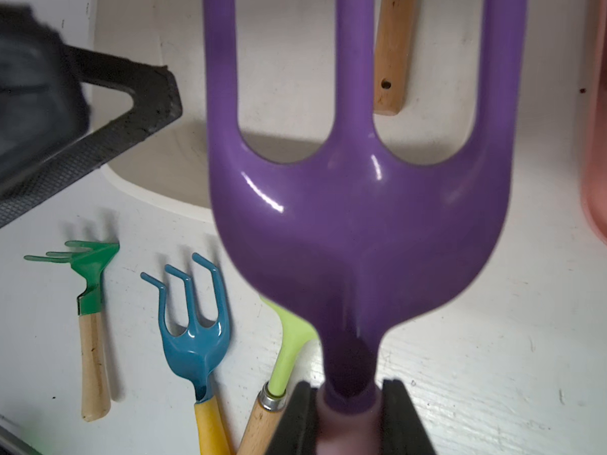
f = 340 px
(1) The surface at 129,234 is how far from the camera in centimetres?
Solution: 35.8
(2) Please determine how far apart the surface at 129,234 and the surface at 448,54 are. In centimetres, please.
Solution: 32.2
(3) How far off is the surface at 570,195 from whoever took this picture in centimetres?
Solution: 19.1
(4) Give me the range from the camera to the surface at 448,54. In centimetres, please.
Solution: 21.5
(5) Can you tell me whether the surface at 433,340 or the surface at 199,406 is closer to the camera?
Solution: surface at 433,340
(6) what is distance of the surface at 266,372 to the camera
In centimetres, please.
Solution: 29.3
(7) How far back from the lens is the surface at 498,405 in centimetres?
Solution: 21.5
(8) How far is the surface at 266,372 from the surface at 433,340 in centimetres?
Solution: 13.9
